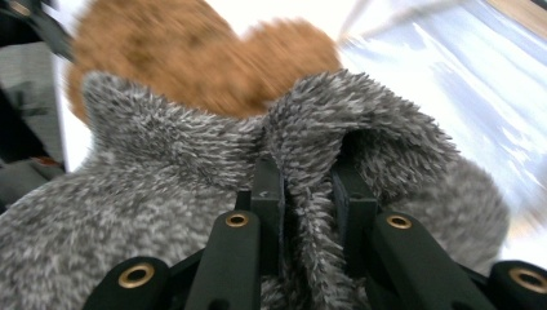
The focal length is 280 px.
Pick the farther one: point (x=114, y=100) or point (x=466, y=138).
point (x=466, y=138)
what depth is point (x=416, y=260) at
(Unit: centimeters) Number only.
5.6
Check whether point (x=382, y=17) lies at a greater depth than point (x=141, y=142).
Yes.
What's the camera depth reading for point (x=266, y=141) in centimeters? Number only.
10.4
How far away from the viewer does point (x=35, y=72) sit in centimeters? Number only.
129.0
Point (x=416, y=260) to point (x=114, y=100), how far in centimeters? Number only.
13.7
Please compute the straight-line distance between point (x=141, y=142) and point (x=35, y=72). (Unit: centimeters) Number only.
159.7
